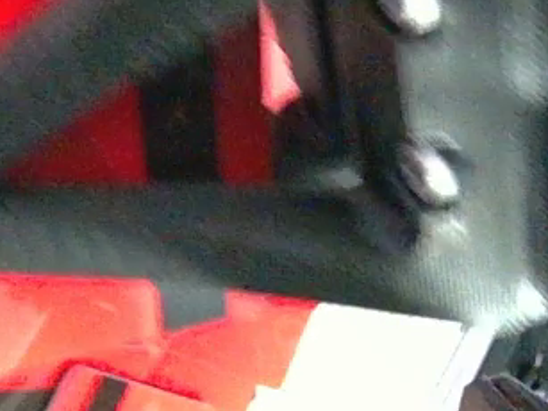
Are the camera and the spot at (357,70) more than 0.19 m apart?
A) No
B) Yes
A
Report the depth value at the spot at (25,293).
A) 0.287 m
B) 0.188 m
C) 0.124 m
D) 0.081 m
C
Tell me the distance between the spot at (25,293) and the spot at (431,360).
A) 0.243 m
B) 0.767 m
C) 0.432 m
A
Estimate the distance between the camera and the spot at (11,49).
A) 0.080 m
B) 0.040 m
A
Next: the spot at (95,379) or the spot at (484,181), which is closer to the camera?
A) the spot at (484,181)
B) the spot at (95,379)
A
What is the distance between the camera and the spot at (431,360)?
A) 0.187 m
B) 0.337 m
B
